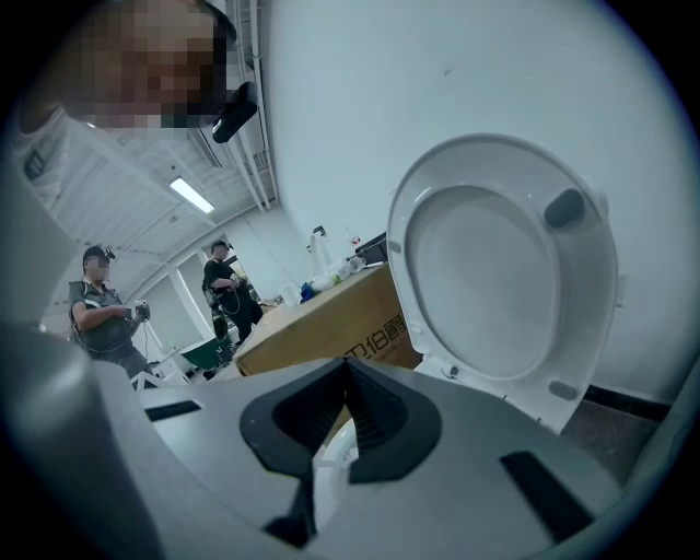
What's the camera's distance to the surface at (395, 126)? Give it in inches. Digits only.
Answer: 16.9
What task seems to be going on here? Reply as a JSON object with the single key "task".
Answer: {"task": "handling a toilet seat with a gripper"}
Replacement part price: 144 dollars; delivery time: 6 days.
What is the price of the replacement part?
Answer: 144 dollars
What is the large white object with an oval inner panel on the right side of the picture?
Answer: a raised toilet seat and lid
what depth is the point near (503, 273) at
Give it in inches. Digits only.
Answer: 6.2
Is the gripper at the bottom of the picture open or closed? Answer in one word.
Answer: closed
Estimate how far the surface at (412, 151) lies from the point near (503, 273) in the physical scene. Give it in inches. Digits only.
Answer: 19.1
is the surface at (260, 181) closer than 50 inches to the camera
Reply YES or NO.
Answer: NO
